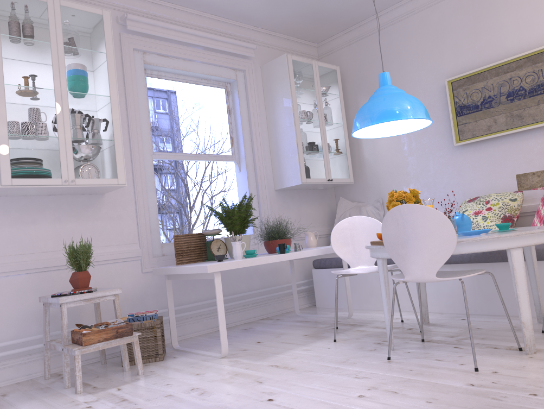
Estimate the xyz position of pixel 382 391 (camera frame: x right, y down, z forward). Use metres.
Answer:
(0.50, 0.85, 2.17)

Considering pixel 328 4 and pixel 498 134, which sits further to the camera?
pixel 328 4

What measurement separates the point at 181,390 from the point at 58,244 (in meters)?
1.58

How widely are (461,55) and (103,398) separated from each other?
13.2 ft

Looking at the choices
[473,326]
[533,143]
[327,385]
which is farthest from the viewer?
[533,143]

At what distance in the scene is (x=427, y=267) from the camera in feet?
8.15

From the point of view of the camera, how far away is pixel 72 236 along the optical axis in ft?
11.7

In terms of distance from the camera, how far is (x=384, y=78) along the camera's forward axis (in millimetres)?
3384

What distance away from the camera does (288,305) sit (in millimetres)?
4860

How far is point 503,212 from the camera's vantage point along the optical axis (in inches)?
153

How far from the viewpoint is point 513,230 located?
284cm

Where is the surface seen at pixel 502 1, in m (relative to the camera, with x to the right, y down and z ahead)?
(1.98, -1.74, 4.13)

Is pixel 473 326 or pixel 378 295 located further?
pixel 378 295

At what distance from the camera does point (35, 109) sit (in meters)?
3.11

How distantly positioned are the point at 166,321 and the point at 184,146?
1.59m

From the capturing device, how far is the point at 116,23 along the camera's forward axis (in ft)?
13.2

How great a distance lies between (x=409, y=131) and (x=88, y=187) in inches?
92.3

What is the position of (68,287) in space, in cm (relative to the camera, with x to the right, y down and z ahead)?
(-148, 60, 349)

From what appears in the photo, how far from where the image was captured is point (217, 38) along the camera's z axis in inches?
179

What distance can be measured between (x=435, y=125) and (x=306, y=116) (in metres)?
1.25

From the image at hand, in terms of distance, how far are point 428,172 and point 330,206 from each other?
1.22 m

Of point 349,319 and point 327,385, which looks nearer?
point 327,385

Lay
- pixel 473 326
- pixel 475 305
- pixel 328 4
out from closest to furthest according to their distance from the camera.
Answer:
pixel 473 326 < pixel 475 305 < pixel 328 4
